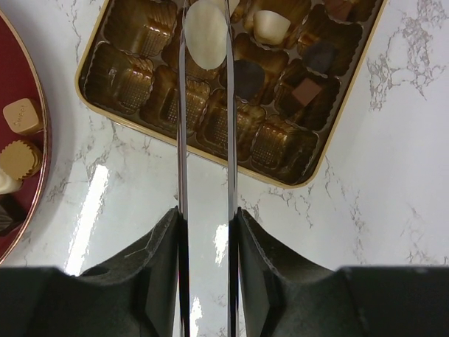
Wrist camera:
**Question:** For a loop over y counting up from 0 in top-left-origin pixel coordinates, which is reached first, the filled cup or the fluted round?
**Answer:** The filled cup

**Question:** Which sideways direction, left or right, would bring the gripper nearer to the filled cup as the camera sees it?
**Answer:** Right

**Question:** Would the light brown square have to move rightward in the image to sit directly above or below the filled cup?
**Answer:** Yes

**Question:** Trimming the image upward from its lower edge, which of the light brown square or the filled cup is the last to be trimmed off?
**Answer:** The filled cup

